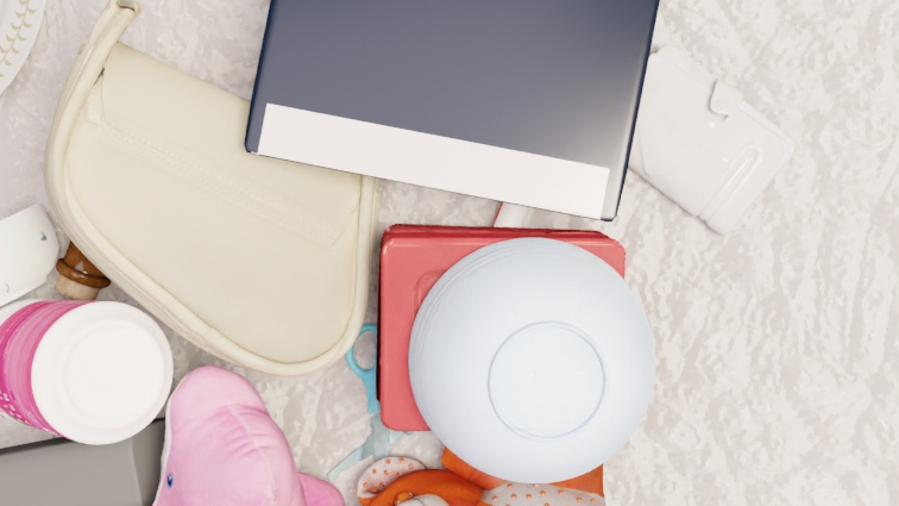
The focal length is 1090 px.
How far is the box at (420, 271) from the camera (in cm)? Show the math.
Edges: (378, 274), (625, 274)
Real size: about 15.9 cm
Apparent size = 625 - 378 = 247 px
Distance from the camera = focal length * real size / apparent size = 1090 * 15.9 / 247 = 70.2 cm
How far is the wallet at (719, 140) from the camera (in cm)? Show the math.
Edges: (648, 60), (785, 162)
Real size: about 11.2 cm
Apparent size = sqrt((785 - 648)^2 + (162 - 60)^2) = 171 px
Distance from the camera = focal length * real size / apparent size = 1090 * 11.2 / 171 = 71.4 cm
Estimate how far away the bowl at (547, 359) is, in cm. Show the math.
Edges: (407, 359), (656, 359)
Real size: about 14.3 cm
Apparent size = 656 - 407 = 249 px
Distance from the camera = focal length * real size / apparent size = 1090 * 14.3 / 249 = 62.6 cm
